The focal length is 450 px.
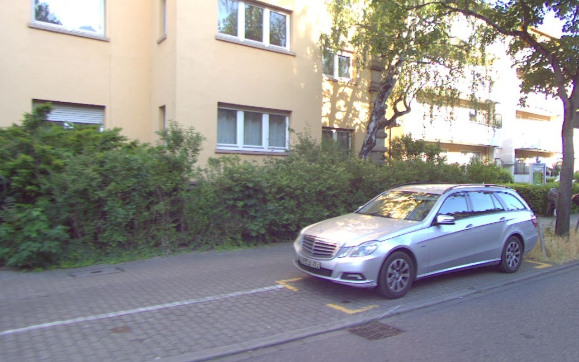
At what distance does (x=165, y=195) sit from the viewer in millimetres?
10175

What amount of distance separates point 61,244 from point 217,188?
10.1 feet

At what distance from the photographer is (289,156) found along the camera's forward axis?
36.6 feet

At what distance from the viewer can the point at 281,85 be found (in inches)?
535

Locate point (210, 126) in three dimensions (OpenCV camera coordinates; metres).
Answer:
(-2.14, -1.42, 12.25)

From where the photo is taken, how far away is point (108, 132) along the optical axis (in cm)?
1086

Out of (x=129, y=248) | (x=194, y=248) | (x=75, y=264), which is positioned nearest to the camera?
(x=75, y=264)

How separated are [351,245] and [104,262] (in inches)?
182

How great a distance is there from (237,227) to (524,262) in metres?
5.78

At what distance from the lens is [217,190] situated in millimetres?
9568

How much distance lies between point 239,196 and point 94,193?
3.11m

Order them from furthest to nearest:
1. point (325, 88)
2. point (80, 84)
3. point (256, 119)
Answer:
point (325, 88), point (256, 119), point (80, 84)

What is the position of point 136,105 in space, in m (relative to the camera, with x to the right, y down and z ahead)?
(-4.41, -2.10, 13.10)

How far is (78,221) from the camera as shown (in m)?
8.37

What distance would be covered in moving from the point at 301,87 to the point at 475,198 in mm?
7388

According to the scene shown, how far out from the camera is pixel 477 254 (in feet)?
23.1

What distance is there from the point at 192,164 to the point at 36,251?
12.9 feet

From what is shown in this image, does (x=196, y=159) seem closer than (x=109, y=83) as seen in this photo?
Yes

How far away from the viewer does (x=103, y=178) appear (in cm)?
873

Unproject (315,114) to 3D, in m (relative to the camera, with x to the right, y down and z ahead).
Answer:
(0.86, -2.06, 14.40)

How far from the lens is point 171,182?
908 cm

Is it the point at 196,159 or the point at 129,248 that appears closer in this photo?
the point at 129,248

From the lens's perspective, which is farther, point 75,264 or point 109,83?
point 109,83
